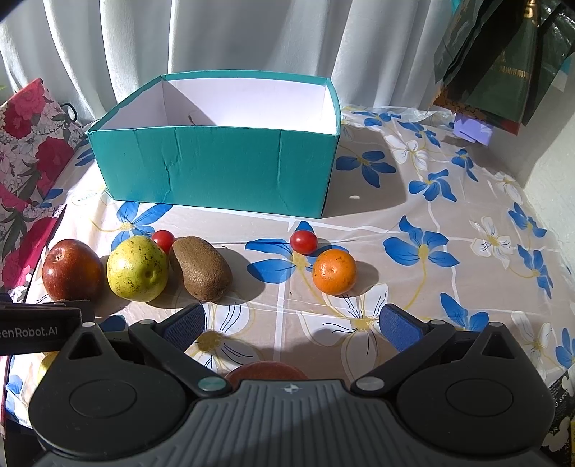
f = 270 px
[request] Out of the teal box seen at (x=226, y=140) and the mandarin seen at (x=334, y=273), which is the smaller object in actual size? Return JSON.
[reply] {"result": "mandarin"}
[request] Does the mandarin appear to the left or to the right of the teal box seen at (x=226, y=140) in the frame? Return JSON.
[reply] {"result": "right"}
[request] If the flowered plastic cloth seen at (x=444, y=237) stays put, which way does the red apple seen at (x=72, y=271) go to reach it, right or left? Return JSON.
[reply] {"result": "right"}
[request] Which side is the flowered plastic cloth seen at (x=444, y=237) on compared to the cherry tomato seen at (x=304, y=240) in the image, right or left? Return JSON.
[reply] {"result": "right"}
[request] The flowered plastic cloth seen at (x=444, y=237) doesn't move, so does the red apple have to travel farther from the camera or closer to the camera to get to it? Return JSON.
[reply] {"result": "farther"}
